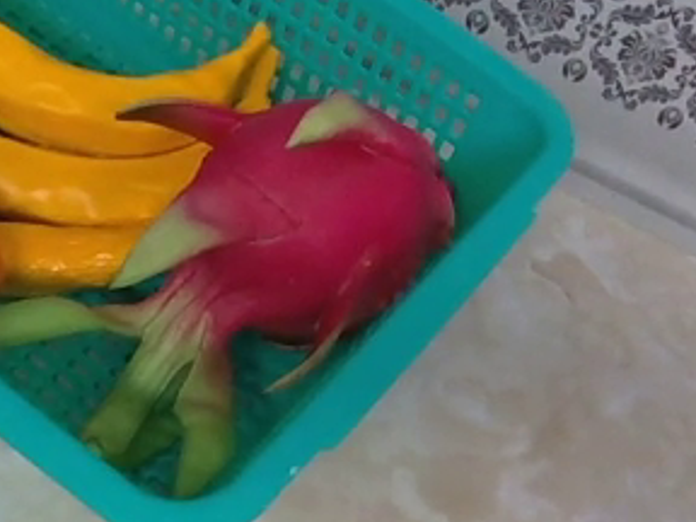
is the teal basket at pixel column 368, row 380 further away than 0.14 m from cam Yes.
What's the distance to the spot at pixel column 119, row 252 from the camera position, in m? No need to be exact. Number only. 0.41
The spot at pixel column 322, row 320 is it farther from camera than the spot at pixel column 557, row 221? No.
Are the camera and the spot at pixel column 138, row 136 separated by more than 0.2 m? Yes.
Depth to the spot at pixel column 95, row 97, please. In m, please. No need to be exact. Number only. 0.42
